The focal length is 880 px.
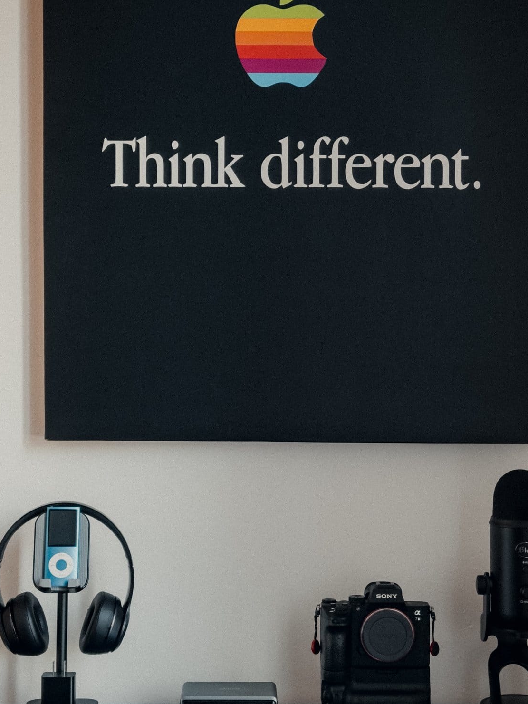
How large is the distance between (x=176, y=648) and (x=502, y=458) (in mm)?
678

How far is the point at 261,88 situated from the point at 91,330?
1.73 feet

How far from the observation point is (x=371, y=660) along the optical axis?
1428 millimetres

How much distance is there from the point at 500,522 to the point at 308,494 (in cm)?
35

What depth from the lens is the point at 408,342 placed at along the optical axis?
156 centimetres

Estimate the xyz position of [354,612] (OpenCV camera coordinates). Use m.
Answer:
(0.15, 0.42, 1.44)

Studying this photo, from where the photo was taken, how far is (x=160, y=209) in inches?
61.6

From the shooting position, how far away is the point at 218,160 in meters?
1.56

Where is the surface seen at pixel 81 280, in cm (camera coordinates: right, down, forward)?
(-33, -13, 157)

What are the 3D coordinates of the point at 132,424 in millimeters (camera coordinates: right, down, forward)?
(-234, 128, 1567)

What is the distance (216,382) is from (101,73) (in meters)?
0.59

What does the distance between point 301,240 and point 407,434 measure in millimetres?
393

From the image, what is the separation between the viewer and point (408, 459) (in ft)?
5.22

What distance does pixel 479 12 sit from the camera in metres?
1.54

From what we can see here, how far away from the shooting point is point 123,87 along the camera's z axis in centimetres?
156

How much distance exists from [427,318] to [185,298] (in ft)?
1.42

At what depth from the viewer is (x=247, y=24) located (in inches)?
60.9

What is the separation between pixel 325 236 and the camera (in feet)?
5.12
